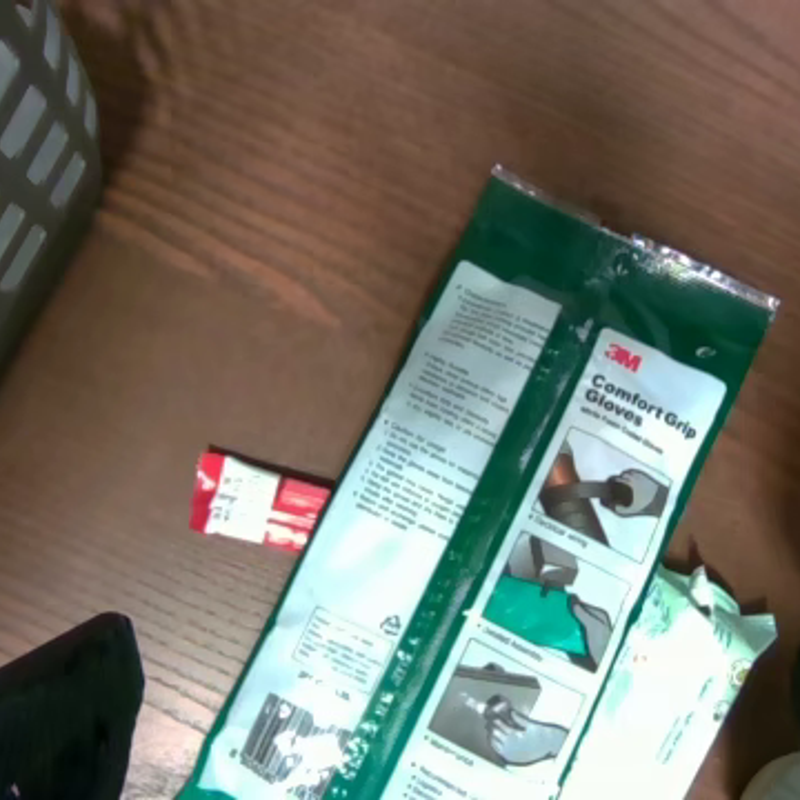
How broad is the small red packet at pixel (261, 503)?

1.3 inches

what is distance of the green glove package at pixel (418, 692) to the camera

11.2 inches

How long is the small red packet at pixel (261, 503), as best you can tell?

2.1 inches

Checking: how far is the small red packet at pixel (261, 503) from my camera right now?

12.0 inches

